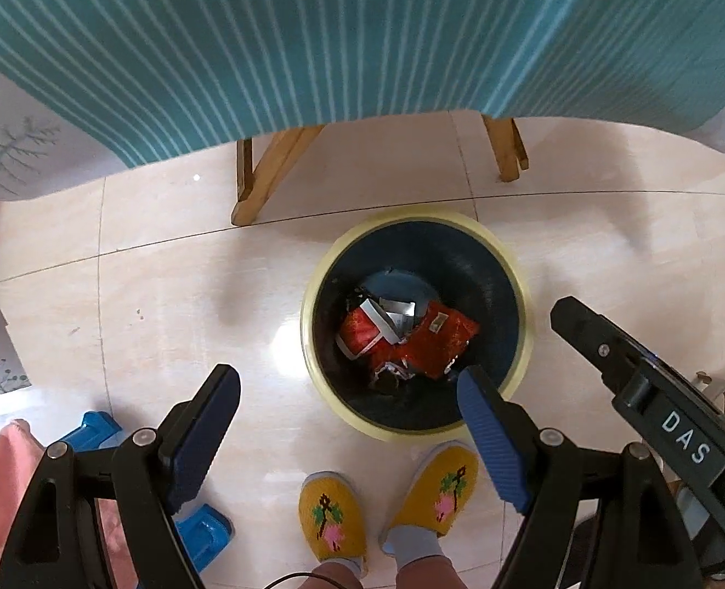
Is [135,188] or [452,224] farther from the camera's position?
[135,188]

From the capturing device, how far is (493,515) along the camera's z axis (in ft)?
1.99

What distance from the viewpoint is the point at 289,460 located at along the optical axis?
0.62 m

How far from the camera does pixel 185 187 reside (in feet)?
2.27

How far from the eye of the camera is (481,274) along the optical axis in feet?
1.41

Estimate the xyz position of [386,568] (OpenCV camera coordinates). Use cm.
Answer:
(6.0, 62.2, 57.8)

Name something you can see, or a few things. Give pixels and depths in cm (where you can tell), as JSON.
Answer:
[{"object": "blue stool", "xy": [194, 528], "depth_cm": 51.5}, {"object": "red snack wrapper", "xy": [436, 339], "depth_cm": 53.1}, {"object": "teal striped cloth", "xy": [359, 29]}]

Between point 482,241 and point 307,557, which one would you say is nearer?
point 482,241

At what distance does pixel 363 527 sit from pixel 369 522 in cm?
6.0

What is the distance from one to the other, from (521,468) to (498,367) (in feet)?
1.23

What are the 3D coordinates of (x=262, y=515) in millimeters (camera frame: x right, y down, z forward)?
(-212, 484, 598)

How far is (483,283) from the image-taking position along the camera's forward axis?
0.44 metres

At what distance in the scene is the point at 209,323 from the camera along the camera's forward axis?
0.66 m

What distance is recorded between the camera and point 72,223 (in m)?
0.68

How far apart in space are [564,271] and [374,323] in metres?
0.47

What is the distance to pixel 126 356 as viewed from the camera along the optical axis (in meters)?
0.65

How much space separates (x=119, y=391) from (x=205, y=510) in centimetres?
34.3

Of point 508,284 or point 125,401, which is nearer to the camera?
point 508,284
